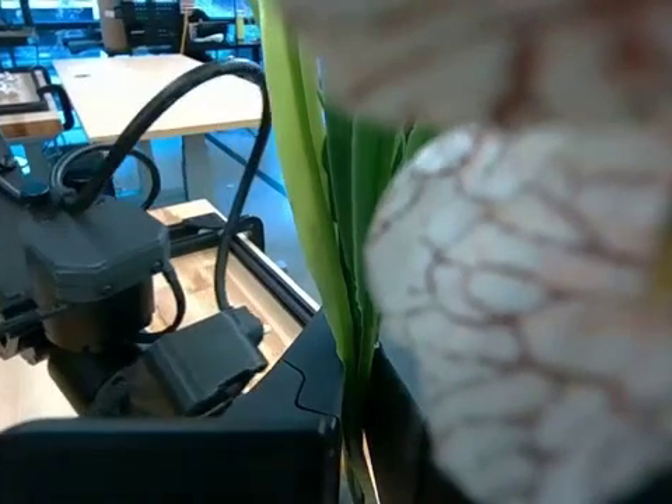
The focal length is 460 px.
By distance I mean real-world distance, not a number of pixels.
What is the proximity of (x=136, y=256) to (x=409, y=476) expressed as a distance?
0.18m

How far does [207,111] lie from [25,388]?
1.24 meters

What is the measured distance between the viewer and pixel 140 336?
243 millimetres

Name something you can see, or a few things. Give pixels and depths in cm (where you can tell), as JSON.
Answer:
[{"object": "white blossom", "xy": [527, 280]}, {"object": "thin green stem", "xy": [338, 322], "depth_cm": 8.3}]

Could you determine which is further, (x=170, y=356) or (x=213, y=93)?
(x=213, y=93)

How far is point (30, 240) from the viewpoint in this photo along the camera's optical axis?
20.1cm

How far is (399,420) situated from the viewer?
0.07 metres

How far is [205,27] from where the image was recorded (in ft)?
11.55

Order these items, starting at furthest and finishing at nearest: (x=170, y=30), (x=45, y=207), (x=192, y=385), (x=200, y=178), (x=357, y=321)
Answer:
(x=170, y=30), (x=200, y=178), (x=45, y=207), (x=192, y=385), (x=357, y=321)

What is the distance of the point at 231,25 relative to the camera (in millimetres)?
3630

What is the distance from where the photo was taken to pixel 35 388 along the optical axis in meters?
0.45

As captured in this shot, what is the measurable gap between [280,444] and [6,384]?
1.794 ft

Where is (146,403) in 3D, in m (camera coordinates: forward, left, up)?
(0.209, 0.090, -0.072)

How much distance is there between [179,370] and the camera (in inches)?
7.55

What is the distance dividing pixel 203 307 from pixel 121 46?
3.44 meters

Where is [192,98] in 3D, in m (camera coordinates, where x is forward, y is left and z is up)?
(1.682, 0.543, 0.580)

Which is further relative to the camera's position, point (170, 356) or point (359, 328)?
point (170, 356)

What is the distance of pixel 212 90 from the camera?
185.1cm
